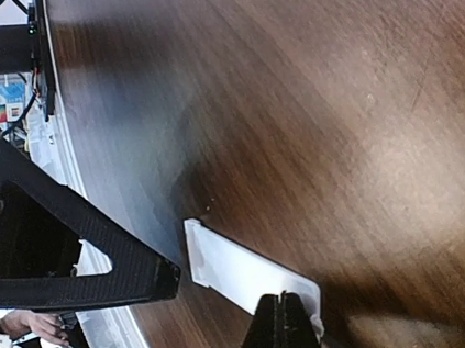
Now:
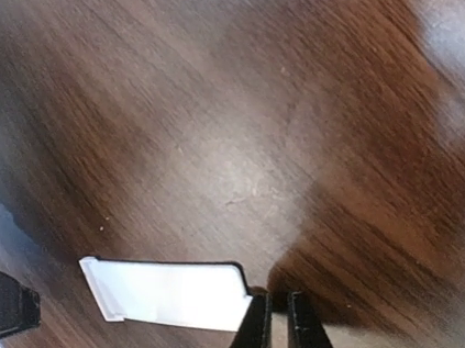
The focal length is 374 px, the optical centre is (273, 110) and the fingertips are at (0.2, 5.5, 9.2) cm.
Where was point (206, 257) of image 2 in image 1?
[286, 254]
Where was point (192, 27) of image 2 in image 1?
[285, 11]
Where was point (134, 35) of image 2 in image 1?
[238, 21]
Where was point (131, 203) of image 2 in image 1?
[231, 187]
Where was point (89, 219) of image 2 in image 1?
[200, 197]
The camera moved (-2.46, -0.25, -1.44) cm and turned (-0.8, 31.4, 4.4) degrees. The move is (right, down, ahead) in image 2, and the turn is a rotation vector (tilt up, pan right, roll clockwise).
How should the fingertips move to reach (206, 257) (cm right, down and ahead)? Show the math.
Match in image 1: (286, 254)
Lens distortion: large, but it has little effect on this depth
Without the rotation = (286, 254) rotated by (0.8, -31.4, -4.4) degrees = (76, 274)
Parallax in x = 76 - 206 = -130 px
Pixels from centre = 76 - 273 = -197 px
Depth = (focal length * move right - pixels from centre * move ahead) / parallax = (374 * (-2.46) - (-197) * (-1.44)) / (-130) = (-920.04 - 283.68) / (-130) = -1203.72 / (-130) = 9.3 cm
Right of the camera ~ -1.8 cm
Down from the camera ~ 3.9 cm
From the fingertips = (right, down, depth) - fingertips = (-1.8, 3.9, 9.3) - (0.2, 5.5, 9.2) = (-2.0, -1.6, 0.1) cm
If I closed now, would that point be between the fingertips? maybe
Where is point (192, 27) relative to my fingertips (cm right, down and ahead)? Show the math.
Match in image 1: (285, 11)
Lens distortion: small
Without the rotation = (285, 11) rotated by (0.8, -31.4, -4.4) degrees = (51, -3)
Parallax in x = 51 - 192 = -141 px
Pixels from centre = 51 - 273 = -222 px
Depth = (focal length * move right - pixels from centre * move ahead) / parallax = (374 * (-2.46) - (-222) * (-1.44)) / (-141) = (-920.04 - 319.68) / (-141) = -1239.72 / (-141) = 8.8 cm
Right of the camera = (x - centre x) * depth / focal length = (192 - 273) * 8.8 / 374 = -1.9 cm
Down from the camera = (y - centre y) * depth / focal length = (27 - 110) * 8.8 / 374 = -2.0 cm
From the fingertips = (right, down, depth) - fingertips = (-1.9, -2.0, 8.8) - (0.2, 5.5, 9.2) = (-2.1, -7.5, -0.4) cm
If I closed now, would that point be between the fingertips? no
